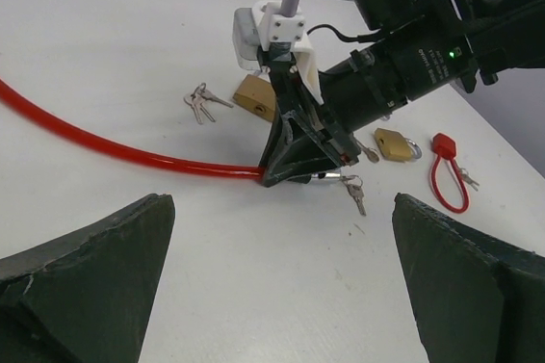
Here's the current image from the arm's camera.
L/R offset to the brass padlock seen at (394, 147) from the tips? Right by 0.148m.
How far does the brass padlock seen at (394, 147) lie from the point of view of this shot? About 0.504m.
